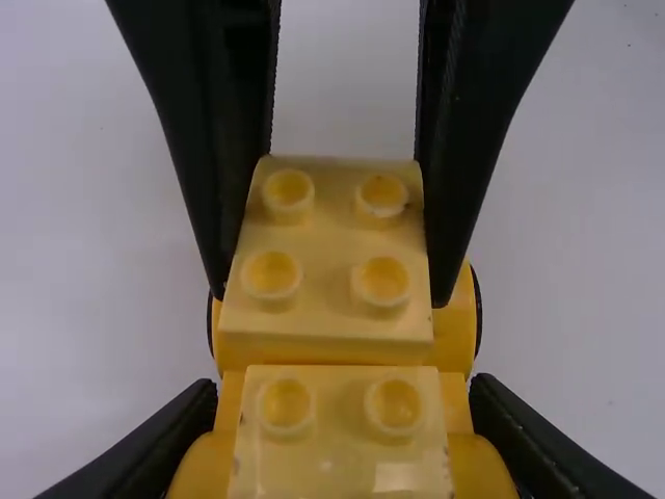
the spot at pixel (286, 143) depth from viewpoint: 15.9 centimetres.
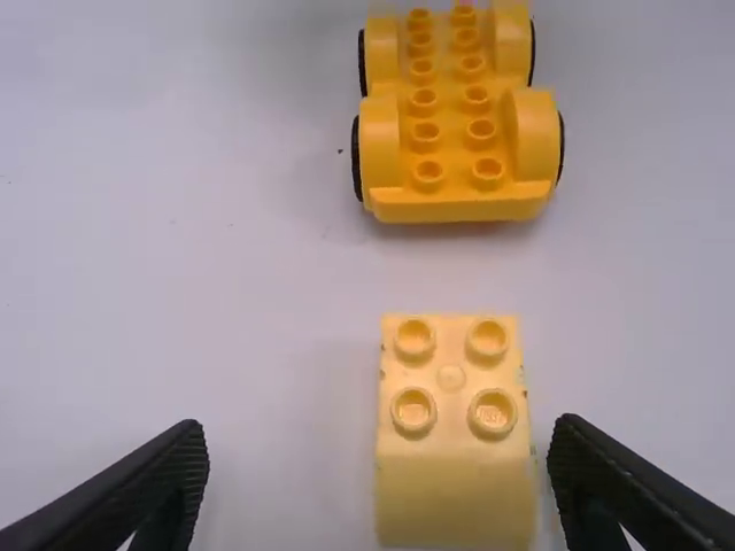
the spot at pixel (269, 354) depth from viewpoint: 12.5 centimetres.
